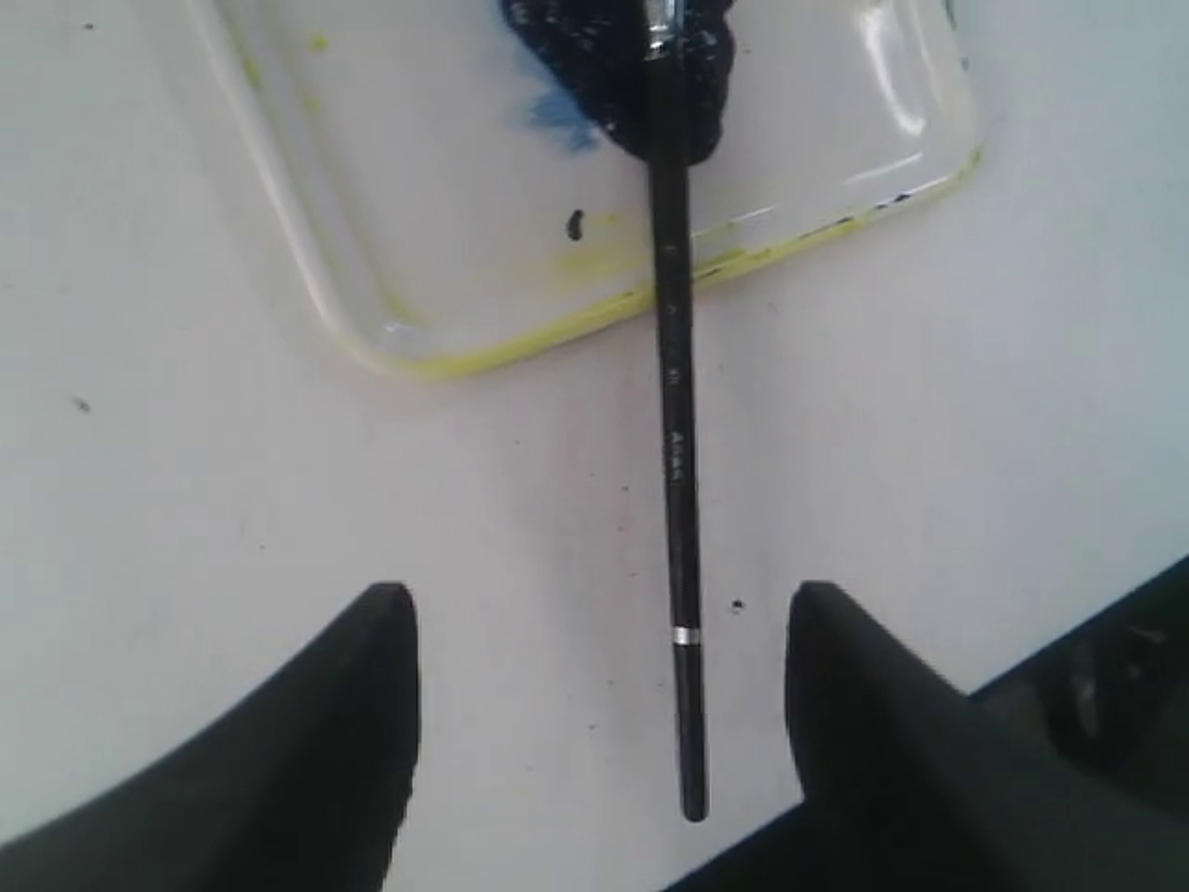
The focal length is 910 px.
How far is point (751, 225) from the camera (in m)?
0.317
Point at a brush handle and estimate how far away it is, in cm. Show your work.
Location: (666, 69)
Edges: (663, 45), (694, 820)
Apparent span = sqrt((694 - 663)^2 + (820 - 45)^2) = 776 px
Physical span ≈ 24.2 cm
Distance from the camera = focal length * physical span / apparent span = 910 * 24.2 / 776 = 28.4 cm
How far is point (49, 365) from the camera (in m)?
0.242
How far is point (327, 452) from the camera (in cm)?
26.7
